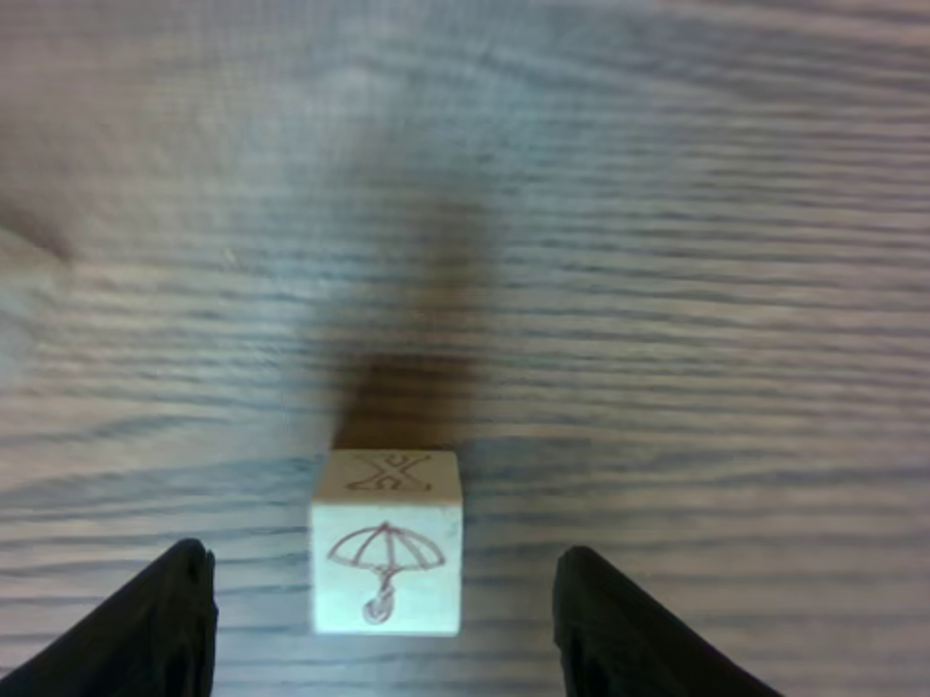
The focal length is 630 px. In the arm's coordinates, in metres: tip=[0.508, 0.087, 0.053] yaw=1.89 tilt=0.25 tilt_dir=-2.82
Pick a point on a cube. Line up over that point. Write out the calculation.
Cube: at (386, 506)
Going straight down, the gripper lands at: (399, 493)
Error right in the picture ≈ -0.003 m
Error up in the picture ≈ -0.001 m
Picture right, in the arm's axes = (cos(yaw), sin(yaw)) = (cos(1.89), sin(1.89)) = (-0.314, 0.949)
Picture up, in the arm's axes = (-sin(yaw), cos(yaw)) = (-0.949, -0.314)
Move = error right * picture right + error up * picture up = -0.003 * (-0.314, 0.949) + (-0.001) * (-0.949, -0.314) = (0.002, -0.003) m
Goal = tip + move = (0.508, 0.087) + (0.002, -0.003) = (0.510, 0.084) m
Length of the move = sqrt(0.002^2 + (-0.003)^2) = 0.004 m
Already lined up (within 0.02 m)? 0.004 < 0.02, so yes
